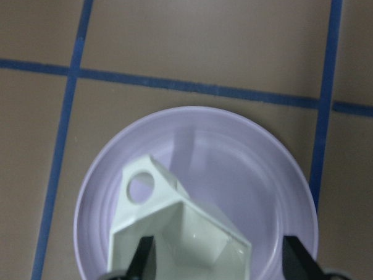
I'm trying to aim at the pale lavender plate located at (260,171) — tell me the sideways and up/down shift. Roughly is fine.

right by 4 cm; up by 2 cm

